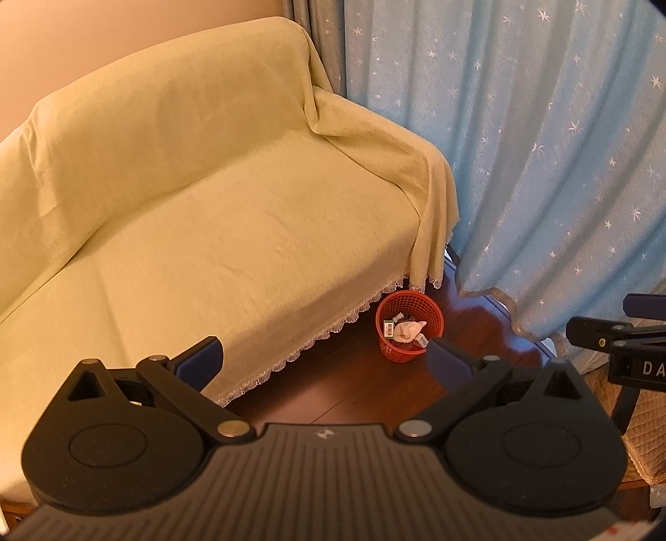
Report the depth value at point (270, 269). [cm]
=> Approximately 73.0 centimeters.
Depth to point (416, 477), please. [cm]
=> I'd estimate 4.7 centimeters.
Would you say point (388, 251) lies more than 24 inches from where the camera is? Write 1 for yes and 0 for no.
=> 1
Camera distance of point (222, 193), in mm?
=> Around 879 millimeters.
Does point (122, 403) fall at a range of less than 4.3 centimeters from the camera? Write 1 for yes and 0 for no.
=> 0
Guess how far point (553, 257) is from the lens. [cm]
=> I'd estimate 57.9 centimeters.
